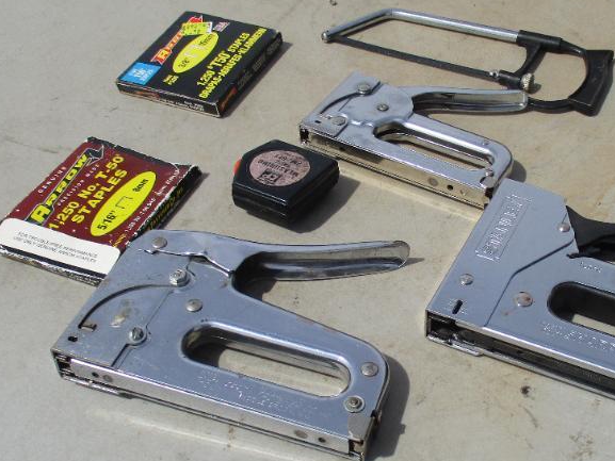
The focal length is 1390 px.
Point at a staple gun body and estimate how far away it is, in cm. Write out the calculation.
Position in the image: (220, 315)
Opposite edges: (82, 309), (387, 368)
Size in pixels = √((387 − 82)² + (368 − 309)²) = 311 px
Real size ≈ 16.0 cm
Distance from the camera = focal length × real size / size in pixels = 1390 × 16.0 / 311 = 71.5 cm
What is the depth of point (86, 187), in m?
0.797
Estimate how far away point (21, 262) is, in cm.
77.7
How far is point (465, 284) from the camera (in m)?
0.735
